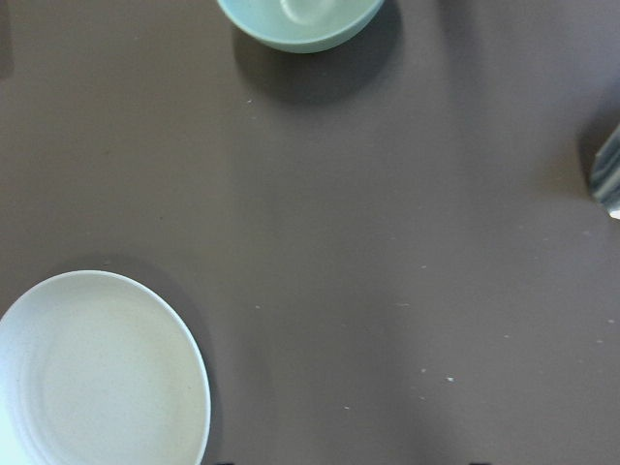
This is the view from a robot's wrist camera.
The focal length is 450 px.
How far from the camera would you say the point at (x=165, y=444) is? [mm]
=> 360 mm
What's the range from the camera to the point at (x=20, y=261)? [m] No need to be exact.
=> 0.39 m
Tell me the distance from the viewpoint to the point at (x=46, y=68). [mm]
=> 393 mm
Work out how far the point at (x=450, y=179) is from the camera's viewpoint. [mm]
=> 331 mm
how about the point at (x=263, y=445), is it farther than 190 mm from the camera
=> Yes
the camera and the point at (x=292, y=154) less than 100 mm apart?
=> No
